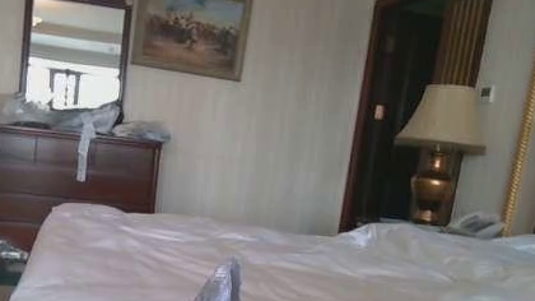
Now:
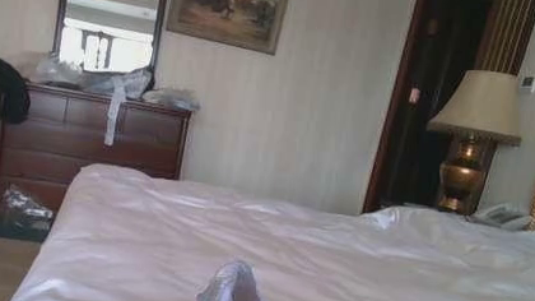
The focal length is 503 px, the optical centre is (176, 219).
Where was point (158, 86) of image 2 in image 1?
[127, 119]
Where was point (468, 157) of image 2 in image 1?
[436, 169]
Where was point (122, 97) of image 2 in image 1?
[92, 133]
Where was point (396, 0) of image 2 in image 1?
[353, 22]
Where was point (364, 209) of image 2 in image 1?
[341, 228]
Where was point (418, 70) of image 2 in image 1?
[380, 88]
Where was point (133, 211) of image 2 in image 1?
[105, 250]
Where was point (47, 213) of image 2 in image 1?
[23, 255]
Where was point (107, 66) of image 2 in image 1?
[76, 103]
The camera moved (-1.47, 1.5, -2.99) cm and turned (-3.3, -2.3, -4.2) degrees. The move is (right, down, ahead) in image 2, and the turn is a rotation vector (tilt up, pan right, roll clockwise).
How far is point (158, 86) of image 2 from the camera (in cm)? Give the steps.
In image 1: (127, 119)
Lens distortion: small
Without the rotation = (127, 119) rotated by (3.3, 2.3, 4.2) degrees = (155, 86)
Disparity in x = 155 − 158 = -3 px, too small to triangulate
Depth ≈ 359.7 cm
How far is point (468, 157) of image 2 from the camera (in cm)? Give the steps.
In image 1: (436, 169)
Lens distortion: small
Without the rotation = (436, 169) rotated by (3.3, 2.3, 4.2) degrees = (468, 159)
Disparity in y = 159 − 157 = 2 px, too small to triangulate
Depth ≈ 258.5 cm
